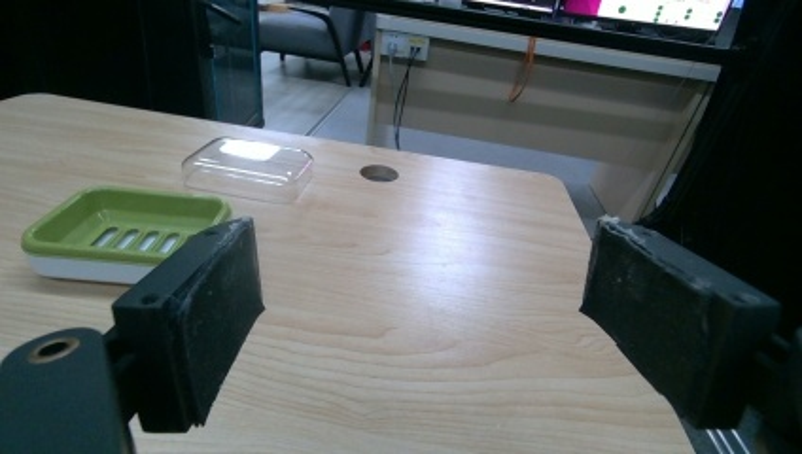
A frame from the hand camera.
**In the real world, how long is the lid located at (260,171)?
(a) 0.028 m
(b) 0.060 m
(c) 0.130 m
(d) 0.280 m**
c

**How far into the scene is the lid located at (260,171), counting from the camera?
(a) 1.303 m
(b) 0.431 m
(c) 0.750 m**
b

